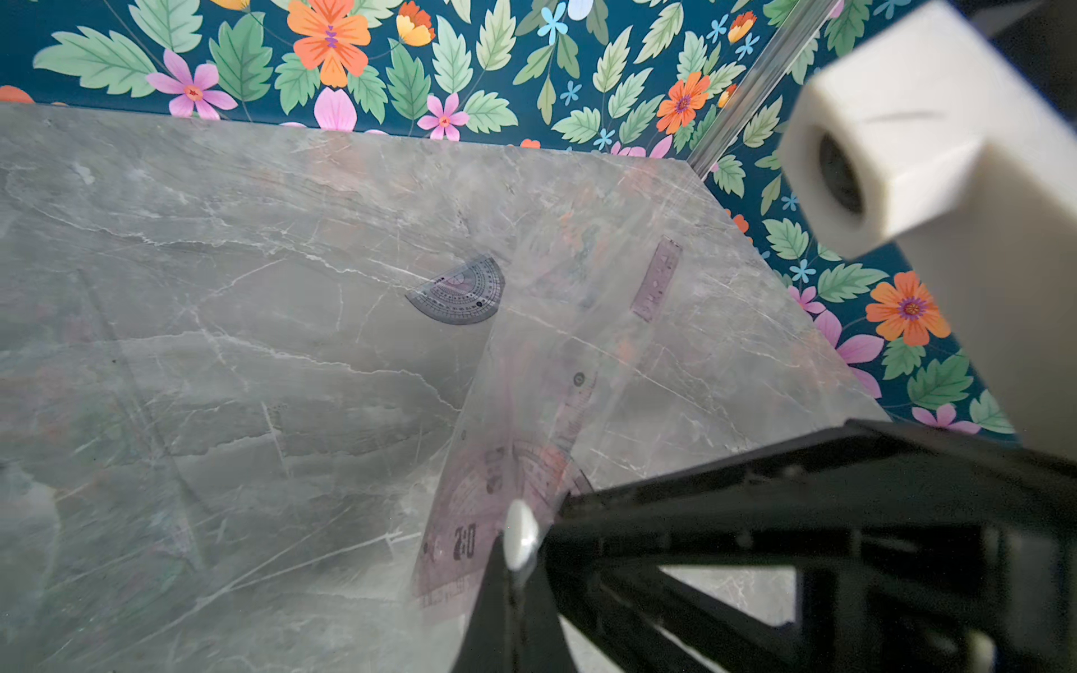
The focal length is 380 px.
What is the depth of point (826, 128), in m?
0.07
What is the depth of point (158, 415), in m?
0.22
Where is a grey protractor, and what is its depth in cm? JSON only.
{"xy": [460, 292], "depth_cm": 34.3}
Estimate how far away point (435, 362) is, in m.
0.30
